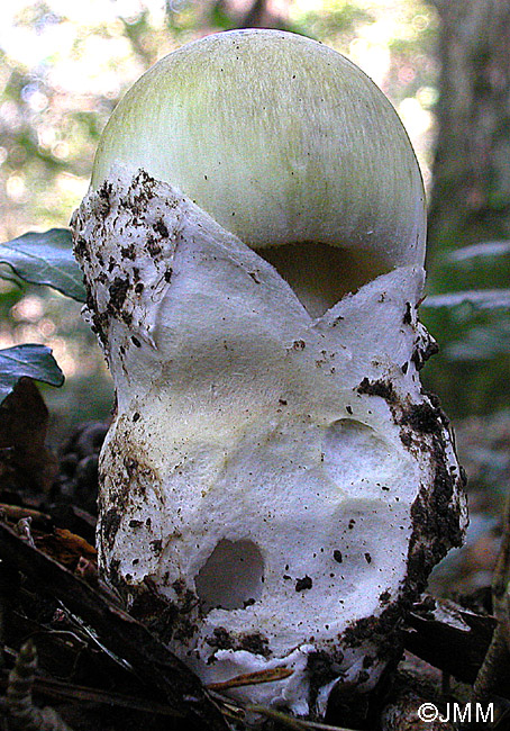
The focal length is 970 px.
How long is the greenish mushroom cap located at (274, 144), measured along its longest visible side?
0.036 m.
Estimate the mushroom located at (264, 368)'s real width, not how big it looks in the image.
0.037 m.
From the greenish mushroom cap located at (274, 144), how far is the mushroom located at (264, 368)?
0.026 m.
What's the real length of the mushroom located at (264, 368), longest dimension?
0.079 m.
